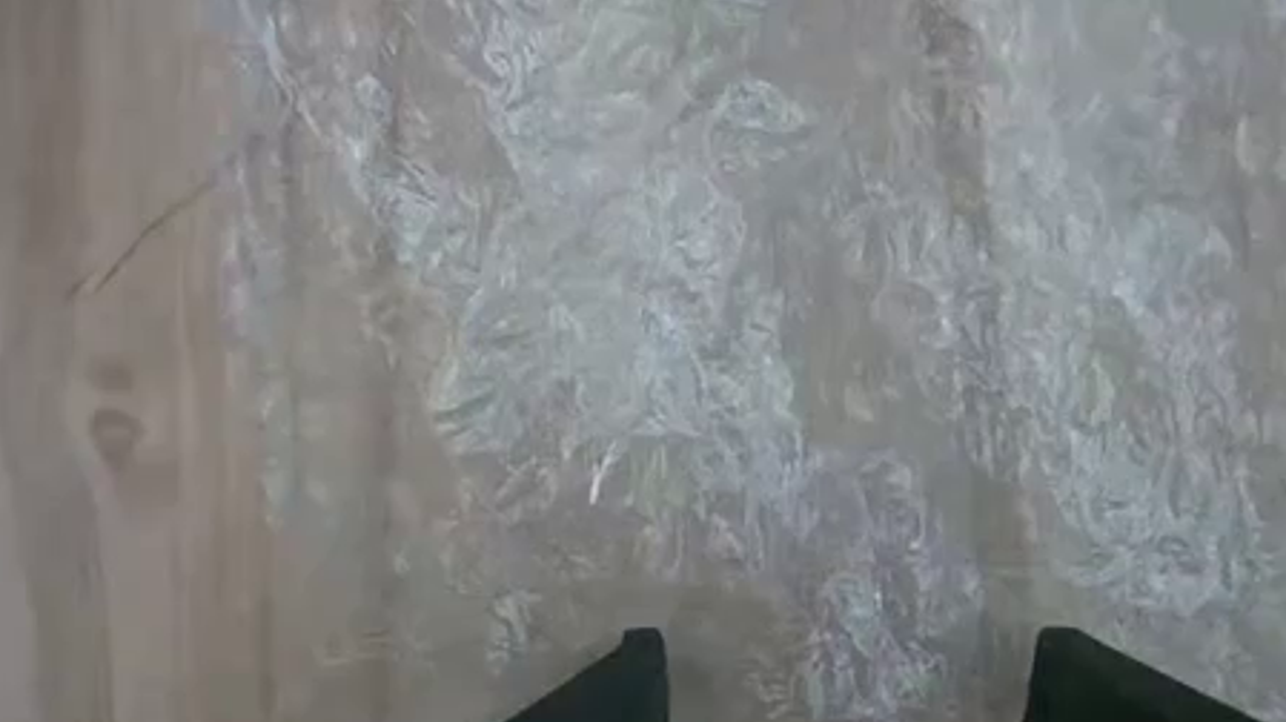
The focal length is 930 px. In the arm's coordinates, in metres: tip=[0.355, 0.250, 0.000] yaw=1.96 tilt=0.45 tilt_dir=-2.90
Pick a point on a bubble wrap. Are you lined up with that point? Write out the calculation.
Bubble wrap: at (852, 330)
Spot straight below the gripper: (844, 656)
Error right in the image ≈ 0.002 m
Error up in the image ≈ 0.042 m
Image right, in the arm's axes = (cos(yaw), sin(yaw)) = (cos(1.96), sin(1.96)) = (-0.379, 0.925)
Image up, in the arm's axes = (-sin(yaw), cos(yaw)) = (-0.925, -0.379)
Move = error right × image right + error up × image up = 0.002 × (-0.379, 0.925) + 0.042 × (-0.925, -0.379) = (-0.040, -0.014) m
New position = tip + move = (0.355, 0.250) + (-0.040, -0.014) = (0.315, 0.236) m
Length of the move = √((-0.040)² + (-0.014)²) = 0.042 m
Lined up (within 0.02 m)? 0.042 ≥ 0.02, so no
